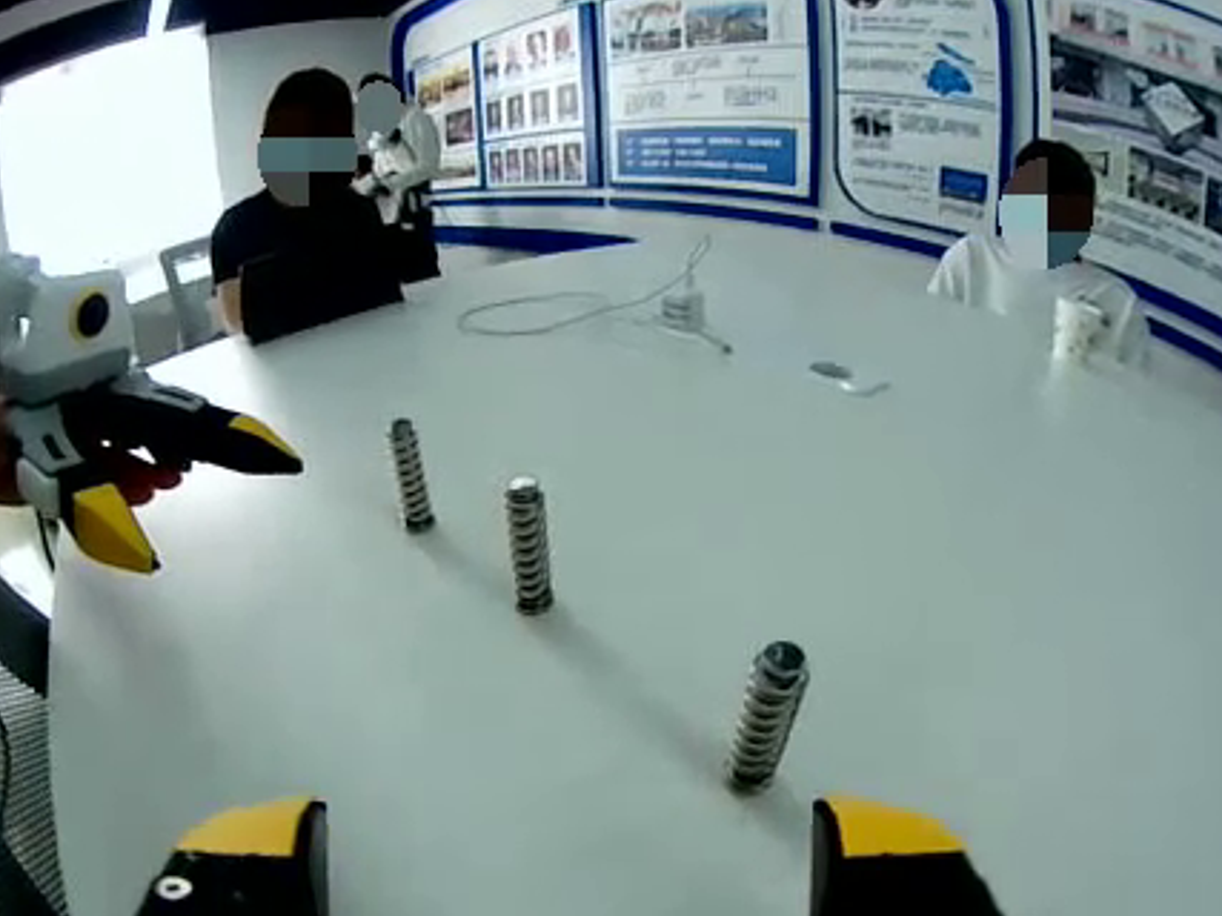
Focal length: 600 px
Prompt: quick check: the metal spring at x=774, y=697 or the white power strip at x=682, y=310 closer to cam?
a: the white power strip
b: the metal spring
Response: b

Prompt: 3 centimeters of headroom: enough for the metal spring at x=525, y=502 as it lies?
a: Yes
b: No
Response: b

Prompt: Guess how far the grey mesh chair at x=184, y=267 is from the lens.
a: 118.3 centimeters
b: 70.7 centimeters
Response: a

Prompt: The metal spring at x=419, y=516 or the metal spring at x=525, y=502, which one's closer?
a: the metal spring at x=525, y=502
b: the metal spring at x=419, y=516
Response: a

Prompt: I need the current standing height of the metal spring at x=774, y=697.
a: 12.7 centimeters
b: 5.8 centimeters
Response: b

